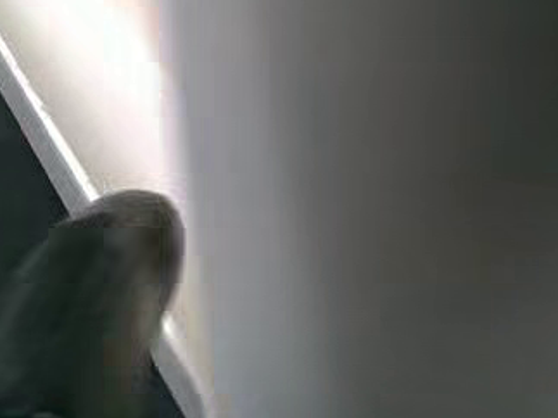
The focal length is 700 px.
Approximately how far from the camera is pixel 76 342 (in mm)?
66

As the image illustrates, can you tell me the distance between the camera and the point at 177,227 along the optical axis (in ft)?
0.314

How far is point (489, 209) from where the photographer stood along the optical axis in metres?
0.085

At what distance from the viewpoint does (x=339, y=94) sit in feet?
0.298

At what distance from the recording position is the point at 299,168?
9.9 centimetres

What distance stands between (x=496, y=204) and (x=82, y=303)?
0.049 meters

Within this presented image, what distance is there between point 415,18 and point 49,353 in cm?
5.5

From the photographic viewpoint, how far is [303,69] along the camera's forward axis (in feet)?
0.314

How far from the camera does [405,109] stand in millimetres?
86

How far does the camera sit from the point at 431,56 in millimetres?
83

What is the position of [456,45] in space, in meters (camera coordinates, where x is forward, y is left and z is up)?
(0.081, -0.021, 0.019)

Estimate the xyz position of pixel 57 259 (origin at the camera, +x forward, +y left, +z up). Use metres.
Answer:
(0.074, 0.023, -0.005)

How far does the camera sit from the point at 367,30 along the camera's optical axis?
3.40 inches

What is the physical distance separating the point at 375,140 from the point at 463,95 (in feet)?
0.041

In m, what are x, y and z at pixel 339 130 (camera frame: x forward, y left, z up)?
(0.092, -0.008, 0.010)
